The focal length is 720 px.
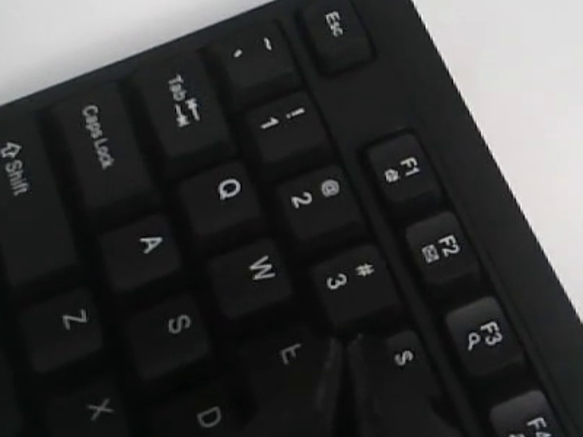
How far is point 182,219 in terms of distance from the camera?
0.499ft

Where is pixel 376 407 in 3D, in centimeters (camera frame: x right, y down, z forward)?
(1.1, 2.4, 8.9)

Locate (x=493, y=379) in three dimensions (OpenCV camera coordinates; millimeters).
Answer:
(38, 31, 134)

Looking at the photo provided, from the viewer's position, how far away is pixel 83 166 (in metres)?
0.16

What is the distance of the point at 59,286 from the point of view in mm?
150

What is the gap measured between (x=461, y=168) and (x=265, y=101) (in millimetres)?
45

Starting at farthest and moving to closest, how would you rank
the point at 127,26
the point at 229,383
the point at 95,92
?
the point at 127,26, the point at 95,92, the point at 229,383

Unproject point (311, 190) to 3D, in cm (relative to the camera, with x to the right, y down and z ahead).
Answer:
(0.4, -0.6, 15.0)

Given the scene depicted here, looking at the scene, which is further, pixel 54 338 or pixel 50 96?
pixel 50 96

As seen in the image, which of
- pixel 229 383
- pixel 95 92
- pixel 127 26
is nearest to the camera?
pixel 229 383

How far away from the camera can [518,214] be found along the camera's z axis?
14.7cm

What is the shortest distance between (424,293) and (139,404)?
0.196ft

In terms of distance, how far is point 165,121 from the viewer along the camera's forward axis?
159 mm

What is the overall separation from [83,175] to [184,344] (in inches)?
1.71

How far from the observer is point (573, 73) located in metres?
0.17

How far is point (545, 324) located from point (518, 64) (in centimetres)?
7.1

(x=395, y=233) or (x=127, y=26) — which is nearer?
(x=395, y=233)

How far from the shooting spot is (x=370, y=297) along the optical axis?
14.2 centimetres

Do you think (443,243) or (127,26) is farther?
(127,26)

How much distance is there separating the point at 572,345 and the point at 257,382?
62mm

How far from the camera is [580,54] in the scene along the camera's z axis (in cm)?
17.7

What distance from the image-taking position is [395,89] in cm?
15.8

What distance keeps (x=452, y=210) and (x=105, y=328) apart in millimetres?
74
